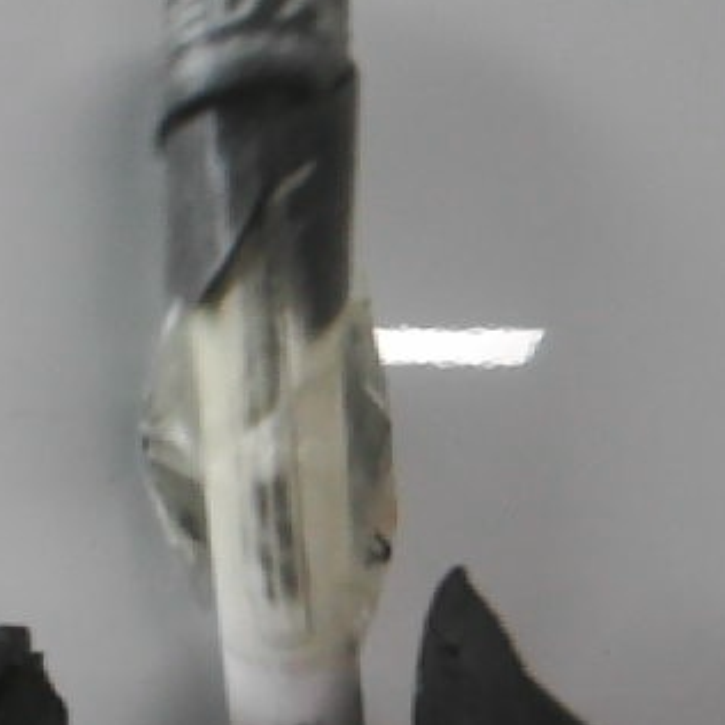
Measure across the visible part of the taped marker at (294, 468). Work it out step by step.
True size ~ 2.6 cm
Edges: (150, 477), (393, 462)
Apparent size = sqrt((393 - 150)**2 + (477 - 462)**2) = 243 px
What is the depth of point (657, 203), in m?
0.15
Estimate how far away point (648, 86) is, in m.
0.15
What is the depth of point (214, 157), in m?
0.10
